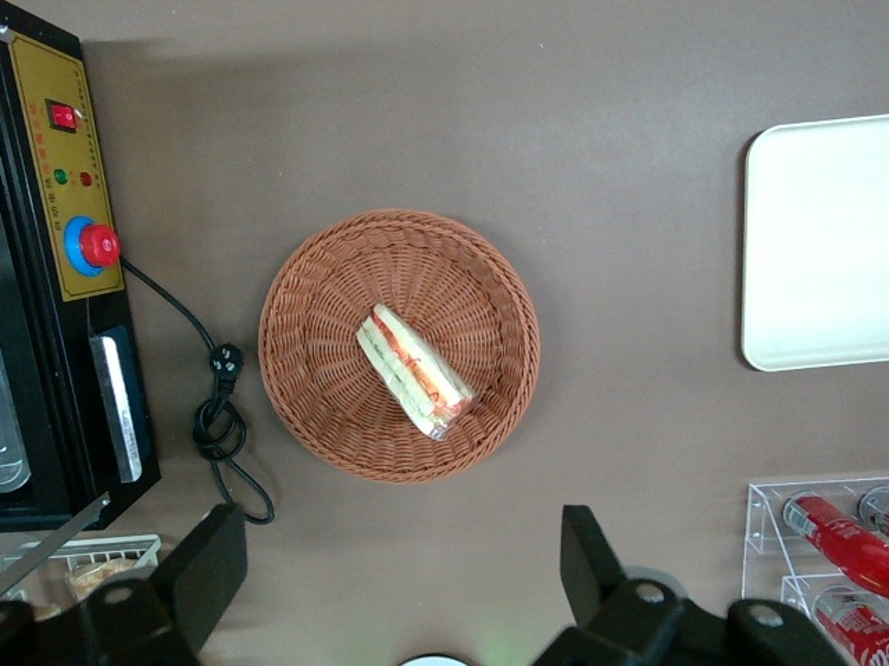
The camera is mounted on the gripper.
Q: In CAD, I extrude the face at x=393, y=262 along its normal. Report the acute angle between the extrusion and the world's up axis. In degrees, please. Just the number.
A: 2
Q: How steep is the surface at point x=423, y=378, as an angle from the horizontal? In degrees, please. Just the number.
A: 46
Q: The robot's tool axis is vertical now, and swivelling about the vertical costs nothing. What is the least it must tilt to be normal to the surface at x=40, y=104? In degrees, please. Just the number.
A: 88
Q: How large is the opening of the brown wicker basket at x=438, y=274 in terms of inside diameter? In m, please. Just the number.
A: 0.275
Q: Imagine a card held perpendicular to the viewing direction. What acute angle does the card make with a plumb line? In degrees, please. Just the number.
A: 78
